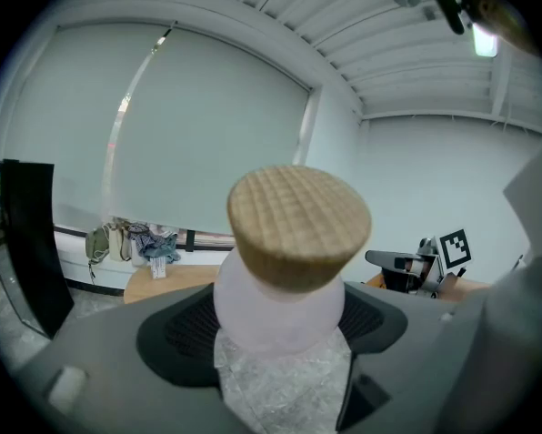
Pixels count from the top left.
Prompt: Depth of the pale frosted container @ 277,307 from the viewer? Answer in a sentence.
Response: The z-distance from the camera to the pale frosted container @ 277,307 is 0.053 m.

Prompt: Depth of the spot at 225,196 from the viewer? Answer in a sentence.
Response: The z-distance from the camera to the spot at 225,196 is 1.217 m.

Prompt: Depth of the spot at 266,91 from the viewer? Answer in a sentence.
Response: The z-distance from the camera to the spot at 266,91 is 1.118 m.

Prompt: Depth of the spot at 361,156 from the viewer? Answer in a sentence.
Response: The z-distance from the camera to the spot at 361,156 is 1.768 m.

